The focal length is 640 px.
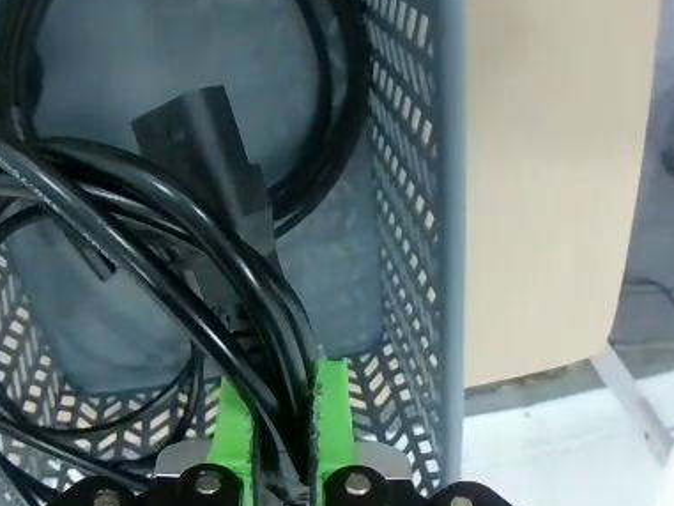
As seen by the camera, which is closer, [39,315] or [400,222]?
[400,222]

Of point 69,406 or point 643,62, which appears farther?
point 69,406

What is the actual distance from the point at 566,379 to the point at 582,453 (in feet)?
0.648

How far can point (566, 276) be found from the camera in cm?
39.2

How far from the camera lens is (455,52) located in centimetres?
18.0

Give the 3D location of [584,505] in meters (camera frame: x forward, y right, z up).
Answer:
(1.367, 0.573, -0.601)

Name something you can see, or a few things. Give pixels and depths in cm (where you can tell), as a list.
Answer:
- basket [436, 145]: 20.5 cm
- held cable [181, 225]

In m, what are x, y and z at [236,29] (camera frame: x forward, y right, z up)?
(0.282, -0.047, 0.102)

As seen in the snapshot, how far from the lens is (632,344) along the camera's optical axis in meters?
1.631

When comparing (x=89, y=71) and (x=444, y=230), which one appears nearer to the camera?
(x=444, y=230)

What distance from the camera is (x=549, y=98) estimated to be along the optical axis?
32.6cm

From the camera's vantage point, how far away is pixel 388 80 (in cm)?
26.0

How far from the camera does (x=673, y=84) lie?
123.9 cm

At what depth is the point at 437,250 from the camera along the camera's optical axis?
0.229 m

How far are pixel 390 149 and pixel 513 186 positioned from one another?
106 millimetres

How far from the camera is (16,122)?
0.254 m

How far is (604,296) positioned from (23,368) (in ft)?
1.185

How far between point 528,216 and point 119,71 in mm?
237
